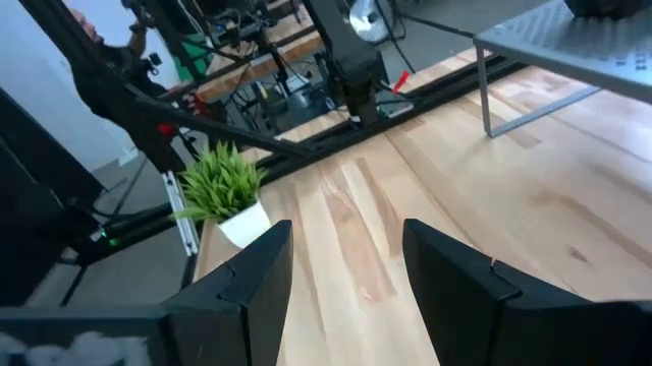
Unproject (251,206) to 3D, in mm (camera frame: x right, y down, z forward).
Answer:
(-103, 37, 468)

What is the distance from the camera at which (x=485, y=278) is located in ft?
0.22

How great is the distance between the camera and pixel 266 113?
296.9 centimetres

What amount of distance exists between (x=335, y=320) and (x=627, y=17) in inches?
16.29

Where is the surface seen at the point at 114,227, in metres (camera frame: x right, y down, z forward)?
(-0.440, 0.098, 0.691)

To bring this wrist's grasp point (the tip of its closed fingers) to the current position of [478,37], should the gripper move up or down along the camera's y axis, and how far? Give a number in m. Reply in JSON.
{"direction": "up", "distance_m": 0.198}

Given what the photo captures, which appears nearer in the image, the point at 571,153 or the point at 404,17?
the point at 571,153

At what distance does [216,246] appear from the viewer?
54.8cm

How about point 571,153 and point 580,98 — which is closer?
point 571,153

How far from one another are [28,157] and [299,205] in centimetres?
324.9

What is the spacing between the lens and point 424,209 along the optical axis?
0.43 meters

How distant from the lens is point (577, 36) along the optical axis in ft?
1.05

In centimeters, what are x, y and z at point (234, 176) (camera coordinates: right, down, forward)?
(-12.2, -0.6, 45.4)

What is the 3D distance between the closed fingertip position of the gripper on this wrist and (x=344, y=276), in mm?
307

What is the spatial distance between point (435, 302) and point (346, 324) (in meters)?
0.29

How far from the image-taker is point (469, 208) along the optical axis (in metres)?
0.41

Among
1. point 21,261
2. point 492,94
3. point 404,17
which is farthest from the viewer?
point 404,17

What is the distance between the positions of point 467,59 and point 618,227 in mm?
500

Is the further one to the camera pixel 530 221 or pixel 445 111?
pixel 445 111

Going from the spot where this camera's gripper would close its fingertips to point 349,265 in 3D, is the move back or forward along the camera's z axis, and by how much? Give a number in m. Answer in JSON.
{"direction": "forward", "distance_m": 0.300}

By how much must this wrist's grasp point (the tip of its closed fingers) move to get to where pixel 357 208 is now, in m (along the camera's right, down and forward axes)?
(0.038, 0.023, 0.378)

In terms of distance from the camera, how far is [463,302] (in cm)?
7.2

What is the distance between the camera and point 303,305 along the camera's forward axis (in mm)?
389

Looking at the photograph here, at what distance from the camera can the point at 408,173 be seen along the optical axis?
50.4 centimetres

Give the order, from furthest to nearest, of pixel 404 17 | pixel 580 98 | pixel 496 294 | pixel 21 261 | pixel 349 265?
1. pixel 404 17
2. pixel 21 261
3. pixel 580 98
4. pixel 349 265
5. pixel 496 294

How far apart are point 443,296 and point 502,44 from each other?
382 mm

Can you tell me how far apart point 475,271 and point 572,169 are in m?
0.42
